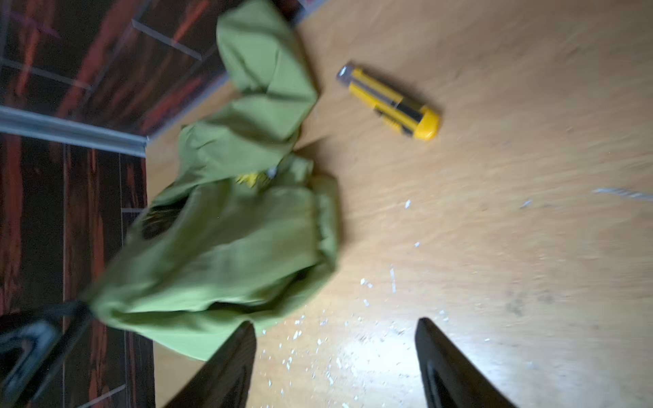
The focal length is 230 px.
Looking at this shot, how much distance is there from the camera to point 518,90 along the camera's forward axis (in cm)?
22.2

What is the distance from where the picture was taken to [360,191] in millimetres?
308

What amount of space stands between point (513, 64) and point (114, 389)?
1.041 m

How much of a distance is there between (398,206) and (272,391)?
0.362 meters

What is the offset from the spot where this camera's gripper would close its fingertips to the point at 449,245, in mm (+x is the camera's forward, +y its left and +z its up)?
(156, -129, 6)

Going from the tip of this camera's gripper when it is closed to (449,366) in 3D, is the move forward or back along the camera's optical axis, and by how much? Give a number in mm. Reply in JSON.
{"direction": "back", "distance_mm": 30}

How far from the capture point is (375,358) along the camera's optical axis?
291mm

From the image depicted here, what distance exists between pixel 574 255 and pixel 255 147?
0.352 metres

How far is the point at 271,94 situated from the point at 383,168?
0.632 ft

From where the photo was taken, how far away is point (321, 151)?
34.3 cm

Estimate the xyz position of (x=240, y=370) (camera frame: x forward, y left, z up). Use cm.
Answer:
(8.3, 3.4, -5.8)

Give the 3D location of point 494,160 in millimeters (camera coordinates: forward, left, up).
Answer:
(231, -163, 39)

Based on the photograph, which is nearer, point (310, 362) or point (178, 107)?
point (310, 362)

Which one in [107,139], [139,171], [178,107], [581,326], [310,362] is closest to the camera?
[581,326]

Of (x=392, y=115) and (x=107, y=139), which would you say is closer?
(x=392, y=115)

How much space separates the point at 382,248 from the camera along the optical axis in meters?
0.290

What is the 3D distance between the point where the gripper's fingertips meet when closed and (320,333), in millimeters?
278

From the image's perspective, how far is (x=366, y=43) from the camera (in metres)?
0.310

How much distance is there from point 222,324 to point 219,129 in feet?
0.734

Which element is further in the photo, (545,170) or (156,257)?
(156,257)

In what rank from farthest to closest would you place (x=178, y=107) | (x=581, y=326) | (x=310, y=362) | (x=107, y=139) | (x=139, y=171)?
(x=139, y=171)
(x=107, y=139)
(x=178, y=107)
(x=310, y=362)
(x=581, y=326)

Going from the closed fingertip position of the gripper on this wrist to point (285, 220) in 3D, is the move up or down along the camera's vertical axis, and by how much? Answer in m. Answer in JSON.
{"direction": "up", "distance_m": 0.030}

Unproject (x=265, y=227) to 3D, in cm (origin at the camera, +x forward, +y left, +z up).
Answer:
(26.2, 7.7, -2.8)

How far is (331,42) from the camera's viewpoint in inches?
13.40

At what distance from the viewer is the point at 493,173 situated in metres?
0.231

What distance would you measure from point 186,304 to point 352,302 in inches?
7.67

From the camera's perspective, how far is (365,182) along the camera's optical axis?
0.304 meters
